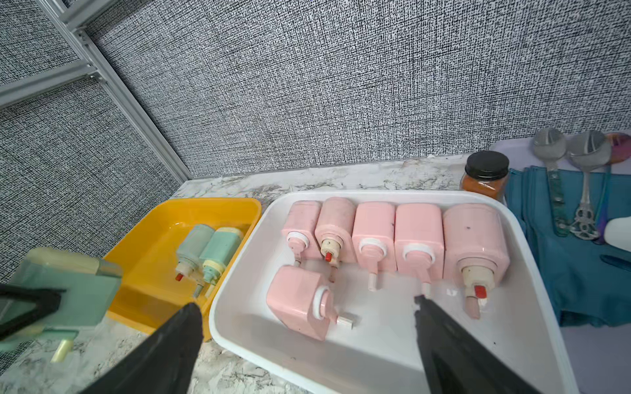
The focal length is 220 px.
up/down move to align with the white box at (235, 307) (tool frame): Down 20.3 cm.
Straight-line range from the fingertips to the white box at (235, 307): 28.0 cm.
